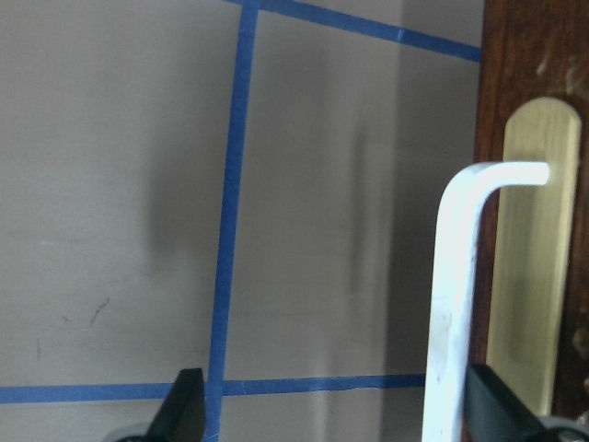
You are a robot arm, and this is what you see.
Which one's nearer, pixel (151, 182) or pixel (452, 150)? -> pixel (151, 182)
